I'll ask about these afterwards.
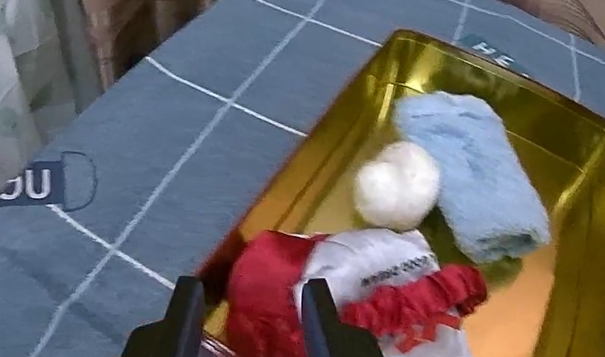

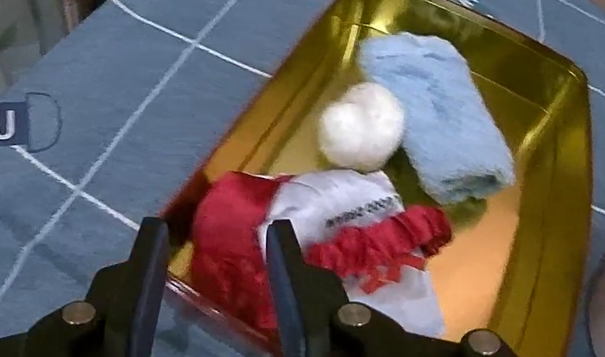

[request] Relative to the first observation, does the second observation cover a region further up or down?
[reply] down
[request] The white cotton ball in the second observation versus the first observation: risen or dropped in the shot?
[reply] risen
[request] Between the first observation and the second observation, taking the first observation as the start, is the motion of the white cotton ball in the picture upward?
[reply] yes
